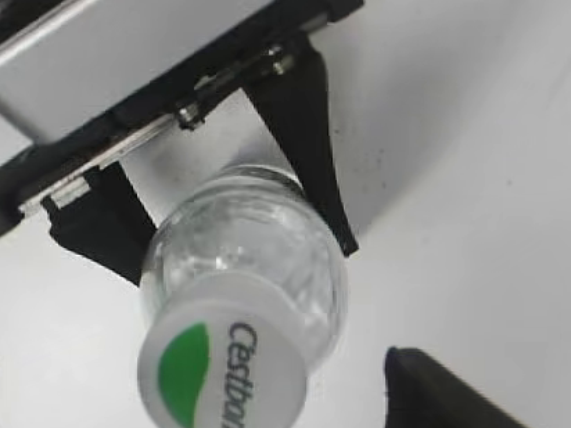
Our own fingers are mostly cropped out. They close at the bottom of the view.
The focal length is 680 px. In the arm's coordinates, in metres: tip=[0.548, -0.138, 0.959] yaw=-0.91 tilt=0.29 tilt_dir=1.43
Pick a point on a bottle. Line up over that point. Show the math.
Bottle: pixel (244, 284)
Where the gripper would land: (191, 407)
Gap right in the picture ≈ 0.008 m
Gap up in the picture ≈ 0.020 m
Picture right, in the arm's axes = (cos(yaw), sin(yaw)) = (cos(-0.91), sin(-0.91)) = (0.614, -0.790)
Picture up, in the arm's axes = (-sin(yaw), cos(yaw)) = (0.790, 0.614)
Move = gap right · picture right + gap up · picture up = 0.008 · (0.614, -0.790) + 0.020 · (0.790, 0.614) = (0.021, 0.006) m
Target = tip + move = (0.548, -0.138) + (0.021, 0.006) = (0.569, -0.132) m
Length of the move = √(0.021² + 0.006²) = 0.022 m
Lined up already (within 0.02 m)? 0.022 ≥ 0.02, so no
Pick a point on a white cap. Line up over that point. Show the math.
White cap: pixel (223, 377)
Where the gripper would land: (191, 407)
Gap right in the picture ≈ 0.006 m
Gap up in the picture ≈ 0.006 m
Picture right, in the arm's axes = (cos(yaw), sin(yaw)) = (cos(-0.91), sin(-0.91)) = (0.614, -0.790)
Picture up, in the arm's axes = (-sin(yaw), cos(yaw)) = (0.790, 0.614)
Move = gap right · picture right + gap up · picture up = 0.006 · (0.614, -0.790) + 0.006 · (0.790, 0.614) = (0.008, -0.001) m
Target = tip + move = (0.548, -0.138) + (0.008, -0.001) = (0.556, -0.139) m
Length of the move = √(0.008² + (-0.001)²) = 0.008 m
Lined up already (within 0.02 m)? 0.008 < 0.02, so yes
